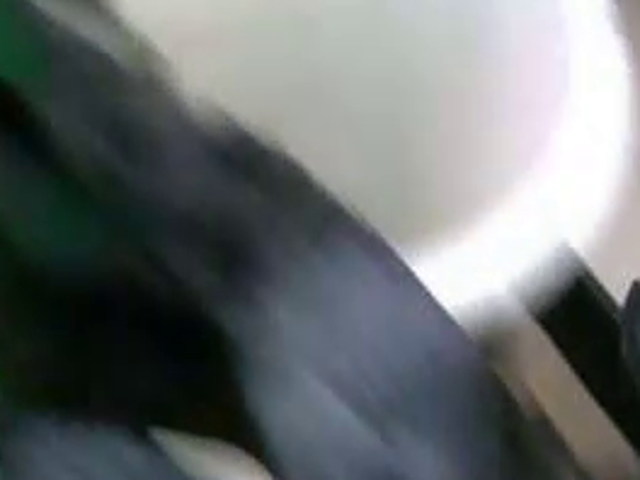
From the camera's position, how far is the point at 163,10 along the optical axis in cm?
39.2

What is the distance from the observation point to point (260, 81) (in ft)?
1.344

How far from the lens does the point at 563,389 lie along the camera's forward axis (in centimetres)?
57.5

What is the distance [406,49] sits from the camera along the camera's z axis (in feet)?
1.217

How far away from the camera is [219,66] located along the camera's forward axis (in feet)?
1.342

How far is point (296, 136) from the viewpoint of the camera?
0.413 m

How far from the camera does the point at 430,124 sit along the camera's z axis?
1.183ft

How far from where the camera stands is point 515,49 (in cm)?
32.9

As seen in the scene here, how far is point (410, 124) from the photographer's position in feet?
1.212
